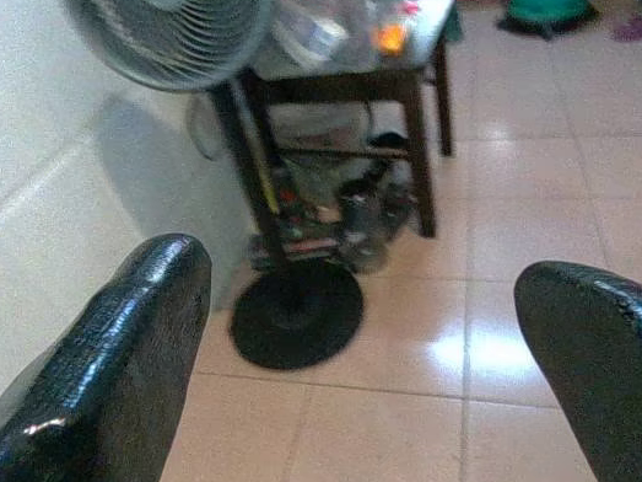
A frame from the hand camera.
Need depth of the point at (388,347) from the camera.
970 mm.
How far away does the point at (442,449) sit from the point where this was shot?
815 mm.
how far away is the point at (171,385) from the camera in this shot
81 mm.
